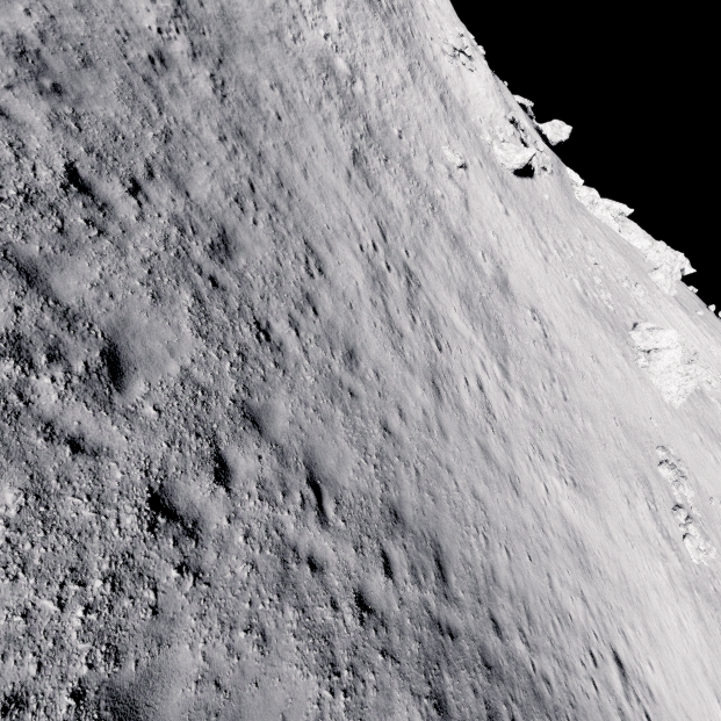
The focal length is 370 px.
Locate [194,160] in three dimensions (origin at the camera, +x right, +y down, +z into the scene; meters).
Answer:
(-4.06, -4.89, 9.11)

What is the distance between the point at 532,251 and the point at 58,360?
29361 millimetres

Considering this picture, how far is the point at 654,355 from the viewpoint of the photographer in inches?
1113

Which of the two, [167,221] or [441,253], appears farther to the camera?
[441,253]

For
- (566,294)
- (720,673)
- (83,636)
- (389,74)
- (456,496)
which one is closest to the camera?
(83,636)

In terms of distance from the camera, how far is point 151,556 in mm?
4862

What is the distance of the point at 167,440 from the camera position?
224 inches

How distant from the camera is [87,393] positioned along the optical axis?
17.1ft

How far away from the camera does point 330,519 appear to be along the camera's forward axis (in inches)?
285

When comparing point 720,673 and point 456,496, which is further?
point 720,673

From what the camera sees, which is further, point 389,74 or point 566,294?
point 566,294

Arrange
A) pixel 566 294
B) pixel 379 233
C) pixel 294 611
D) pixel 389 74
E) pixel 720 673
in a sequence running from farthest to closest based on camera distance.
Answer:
pixel 566 294
pixel 389 74
pixel 720 673
pixel 379 233
pixel 294 611

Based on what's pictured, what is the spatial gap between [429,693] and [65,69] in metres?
14.2

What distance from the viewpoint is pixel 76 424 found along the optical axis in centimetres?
494

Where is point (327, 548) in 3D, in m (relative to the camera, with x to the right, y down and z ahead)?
(-0.60, 3.51, 6.91)

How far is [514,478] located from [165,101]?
52.0ft

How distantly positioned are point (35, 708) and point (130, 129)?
9682 mm

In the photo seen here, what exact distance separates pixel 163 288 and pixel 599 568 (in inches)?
717

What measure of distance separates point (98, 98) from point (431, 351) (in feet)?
37.4

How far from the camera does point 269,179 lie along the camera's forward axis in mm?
11282

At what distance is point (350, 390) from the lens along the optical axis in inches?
374

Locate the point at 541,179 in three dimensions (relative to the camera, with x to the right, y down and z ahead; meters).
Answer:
(18.26, -18.24, 37.61)

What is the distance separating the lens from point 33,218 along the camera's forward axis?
5731 mm
